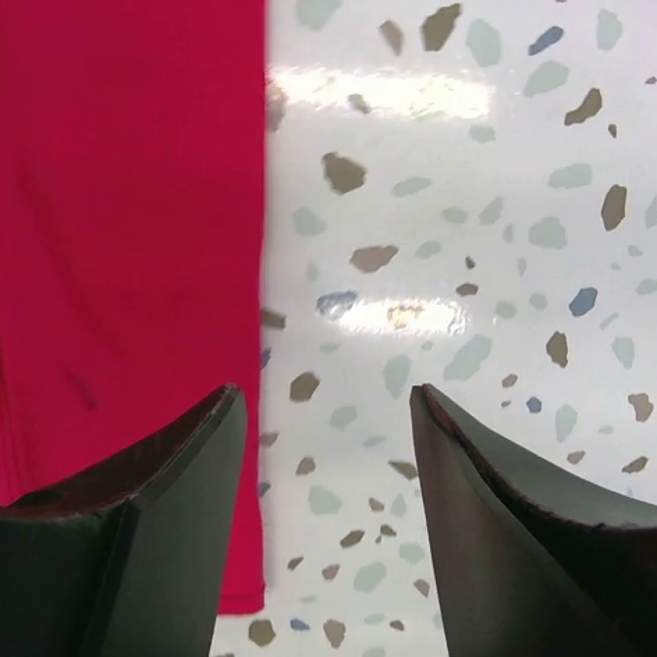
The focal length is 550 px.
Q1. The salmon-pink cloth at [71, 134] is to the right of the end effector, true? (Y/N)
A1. N

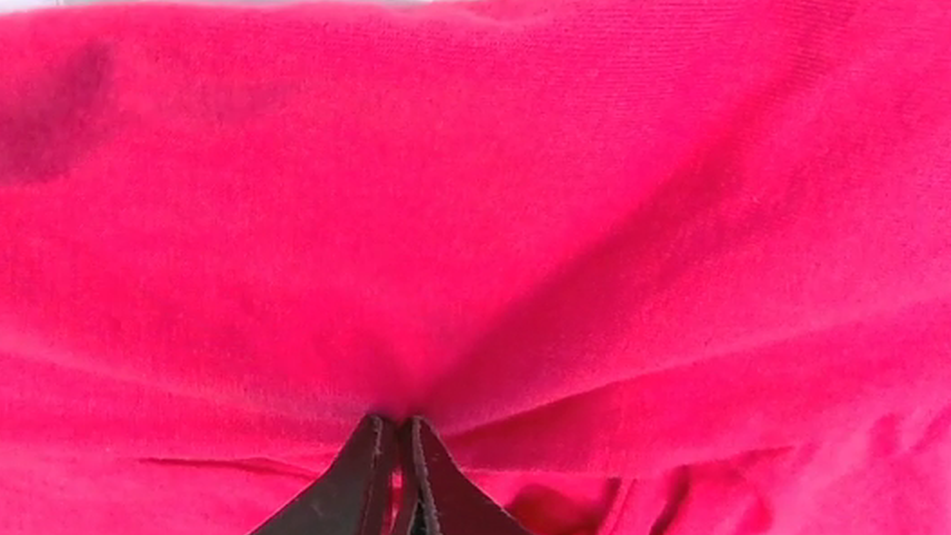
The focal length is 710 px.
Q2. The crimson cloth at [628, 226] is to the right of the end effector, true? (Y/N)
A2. Y

